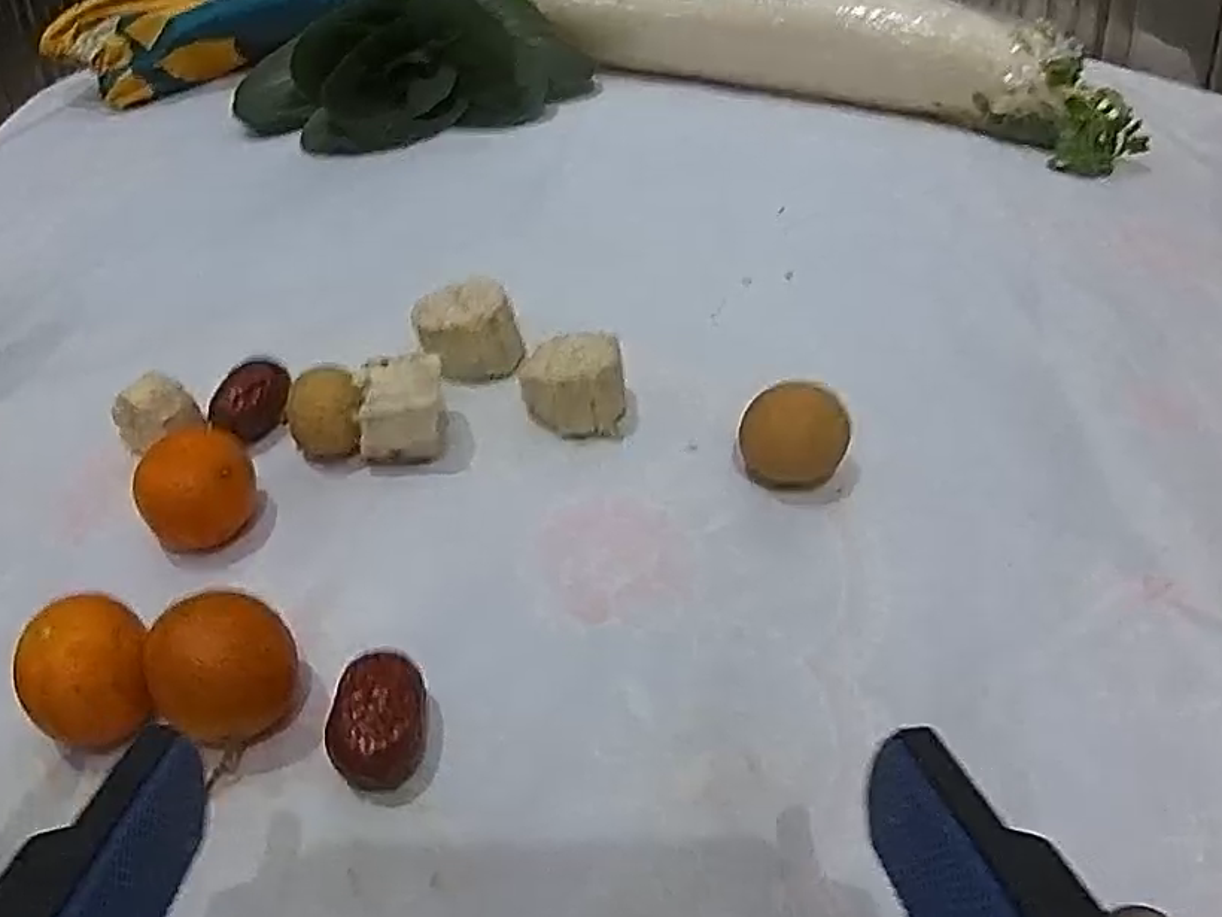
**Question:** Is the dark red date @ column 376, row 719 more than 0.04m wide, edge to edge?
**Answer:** No

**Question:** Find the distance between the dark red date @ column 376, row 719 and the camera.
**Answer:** 0.17m

